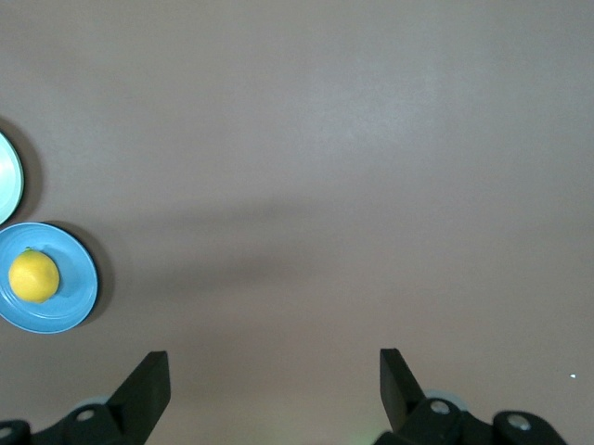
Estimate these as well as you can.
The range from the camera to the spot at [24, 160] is 594 millimetres.
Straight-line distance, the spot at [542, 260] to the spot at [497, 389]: 243 millimetres.
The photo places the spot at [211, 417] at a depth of 667 millimetres.
